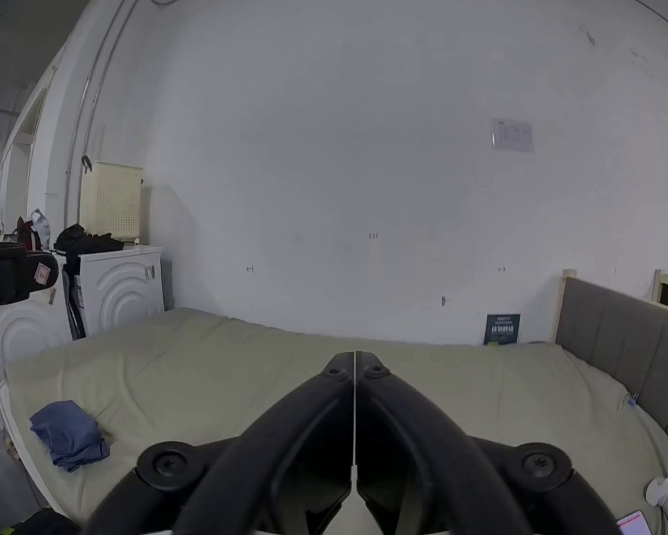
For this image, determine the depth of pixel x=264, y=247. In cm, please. 135.0 centimetres
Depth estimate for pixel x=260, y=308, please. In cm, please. 139.6 centimetres
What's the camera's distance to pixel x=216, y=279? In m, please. 1.459 metres
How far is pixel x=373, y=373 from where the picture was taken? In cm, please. 9.2 centimetres
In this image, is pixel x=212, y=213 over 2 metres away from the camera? no
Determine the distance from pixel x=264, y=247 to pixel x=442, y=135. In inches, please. 40.6 inches
